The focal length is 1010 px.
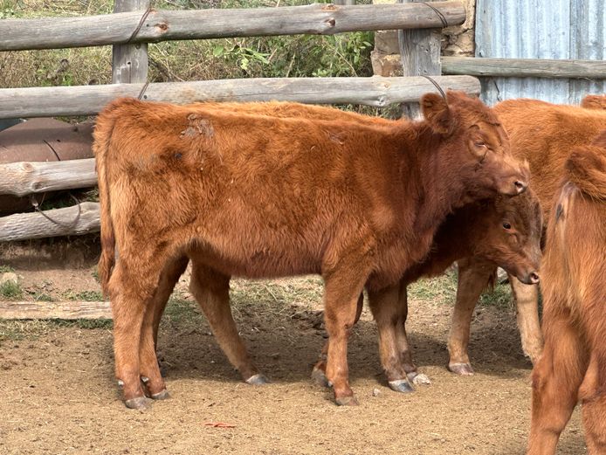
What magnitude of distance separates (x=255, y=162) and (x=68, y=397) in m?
2.01

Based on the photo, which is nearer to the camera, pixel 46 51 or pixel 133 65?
pixel 133 65

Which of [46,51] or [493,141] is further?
[46,51]

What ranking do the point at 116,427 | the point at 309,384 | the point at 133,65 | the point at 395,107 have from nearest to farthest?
the point at 116,427 < the point at 309,384 < the point at 133,65 < the point at 395,107

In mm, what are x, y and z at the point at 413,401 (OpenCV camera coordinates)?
(760, 1195, 6922)

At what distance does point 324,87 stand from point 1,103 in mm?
2802

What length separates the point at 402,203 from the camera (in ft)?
22.7

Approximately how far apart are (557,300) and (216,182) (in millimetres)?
2573

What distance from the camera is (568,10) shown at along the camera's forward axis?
985 centimetres

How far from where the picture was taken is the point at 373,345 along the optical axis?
335 inches

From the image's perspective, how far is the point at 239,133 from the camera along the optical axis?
6762 millimetres

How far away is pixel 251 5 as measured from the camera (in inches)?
464

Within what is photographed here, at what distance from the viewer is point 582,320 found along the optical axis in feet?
15.4

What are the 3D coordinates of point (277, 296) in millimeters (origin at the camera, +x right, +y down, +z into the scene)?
(-240, 643, 9375)

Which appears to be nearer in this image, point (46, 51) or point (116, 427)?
point (116, 427)

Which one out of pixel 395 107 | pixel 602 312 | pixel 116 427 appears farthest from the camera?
pixel 395 107

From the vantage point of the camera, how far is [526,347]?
790 centimetres

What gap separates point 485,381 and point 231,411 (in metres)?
2.03

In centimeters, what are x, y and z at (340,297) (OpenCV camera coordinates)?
(25, 47, 683)

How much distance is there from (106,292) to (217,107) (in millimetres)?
1655

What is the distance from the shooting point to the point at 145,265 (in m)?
6.59

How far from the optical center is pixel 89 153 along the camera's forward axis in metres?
9.20

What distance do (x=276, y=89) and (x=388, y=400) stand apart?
10.5 ft
